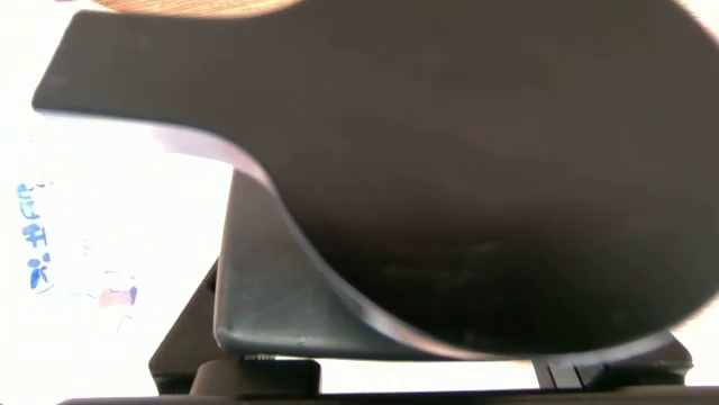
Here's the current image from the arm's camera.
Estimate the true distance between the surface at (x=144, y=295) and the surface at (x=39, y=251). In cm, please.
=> 9.7 centimetres
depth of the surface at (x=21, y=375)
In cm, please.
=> 29.2 centimetres
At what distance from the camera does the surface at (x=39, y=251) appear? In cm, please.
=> 31.3 centimetres
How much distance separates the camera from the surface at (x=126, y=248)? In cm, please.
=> 30.9 centimetres
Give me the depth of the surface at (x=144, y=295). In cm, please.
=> 31.6 centimetres
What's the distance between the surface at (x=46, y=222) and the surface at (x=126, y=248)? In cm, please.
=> 7.7 centimetres
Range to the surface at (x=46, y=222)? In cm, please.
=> 31.4 centimetres
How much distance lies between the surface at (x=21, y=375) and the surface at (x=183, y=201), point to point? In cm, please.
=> 19.6 centimetres
